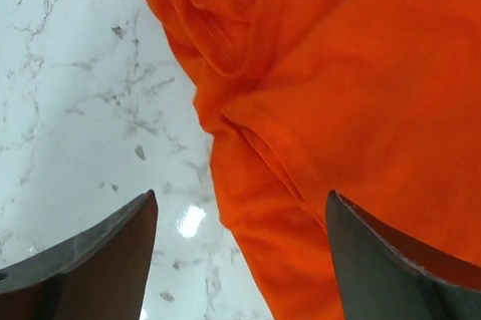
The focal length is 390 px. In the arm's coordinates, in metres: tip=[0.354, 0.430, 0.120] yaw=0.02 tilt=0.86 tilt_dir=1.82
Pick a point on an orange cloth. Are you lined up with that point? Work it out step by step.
Orange cloth: at (406, 88)
Spot straight below the gripper: (281, 178)
Error right in the picture ≈ 0.071 m
Error up in the picture ≈ 0.052 m
Picture right, in the arm's axes = (cos(yaw), sin(yaw)) = (cos(0.02), sin(0.02)) = (1.000, 0.020)
Picture up, in the arm's axes = (-sin(yaw), cos(yaw)) = (-0.020, 1.000)
Move = error right × picture right + error up × picture up = 0.071 × (1.000, 0.020) + 0.052 × (-0.020, 1.000) = (0.070, 0.053) m
Target = tip + move = (0.354, 0.430) + (0.070, 0.053) = (0.424, 0.483) m
Length of the move = √(0.070² + 0.053²) = 0.088 m
Lined up (within 0.02 m)? 0.088 ≥ 0.02, so no
